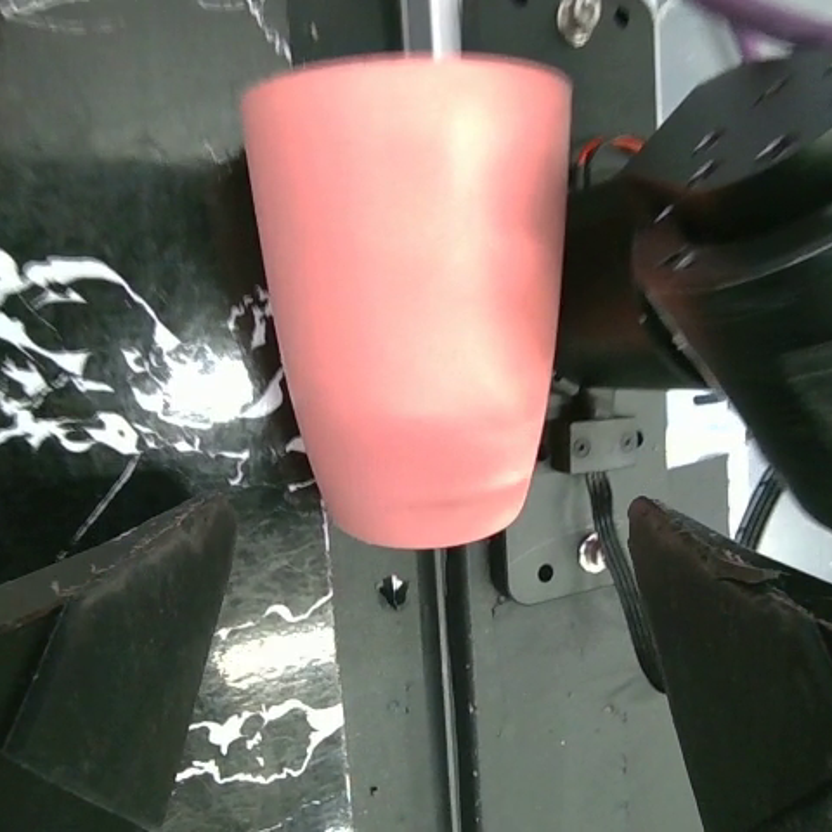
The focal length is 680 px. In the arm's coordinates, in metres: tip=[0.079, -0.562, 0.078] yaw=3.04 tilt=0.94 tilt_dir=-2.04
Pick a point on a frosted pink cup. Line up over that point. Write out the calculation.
Frosted pink cup: pixel (411, 174)
Going straight down, the gripper lands at: (413, 503)
Error right in the picture ~ -0.011 m
Error up in the picture ~ 0.069 m
Picture right, in the arm's axes = (cos(yaw), sin(yaw)) = (cos(3.04), sin(3.04)) = (-0.995, 0.101)
Picture up, in the arm's axes = (-sin(yaw), cos(yaw)) = (-0.101, -0.995)
Move = error right * picture right + error up * picture up = -0.011 * (-0.995, 0.101) + 0.069 * (-0.101, -0.995) = (0.004, -0.070) m
New position = tip + move = (0.079, -0.562) + (0.004, -0.070) = (0.083, -0.632) m
Length of the move = sqrt(0.004**2 + (-0.070)**2) = 0.070 m
Lined up before the move (within 0.02 m)? 0.070 >= 0.02, so no
